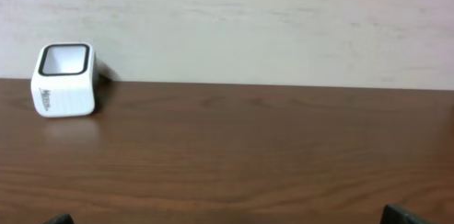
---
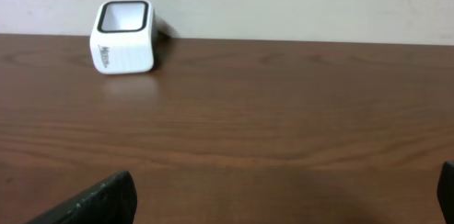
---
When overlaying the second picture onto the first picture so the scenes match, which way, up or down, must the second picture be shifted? Down
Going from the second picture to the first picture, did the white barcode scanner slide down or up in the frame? Down
